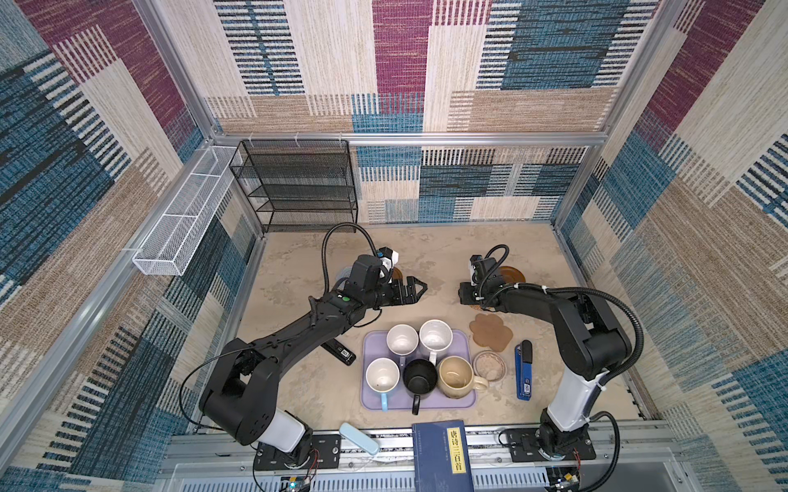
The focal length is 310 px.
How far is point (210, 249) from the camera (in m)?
0.948
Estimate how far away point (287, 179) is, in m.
1.104
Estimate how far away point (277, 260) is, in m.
1.129
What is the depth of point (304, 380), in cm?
86.2
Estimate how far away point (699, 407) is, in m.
0.698
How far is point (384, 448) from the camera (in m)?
0.768
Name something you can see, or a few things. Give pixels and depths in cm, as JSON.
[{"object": "white mug purple outside", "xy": [402, 340], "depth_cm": 90.0}, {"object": "white ceramic mug", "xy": [436, 336], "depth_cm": 91.1}, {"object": "brown flower-shaped coaster", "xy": [489, 331], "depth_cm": 93.4}, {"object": "white mug blue handle", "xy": [382, 374], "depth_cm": 84.9}, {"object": "purple serving tray", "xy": [375, 344], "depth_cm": 91.3}, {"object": "white wire mesh basket", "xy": [208, 173], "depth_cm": 89.9}]
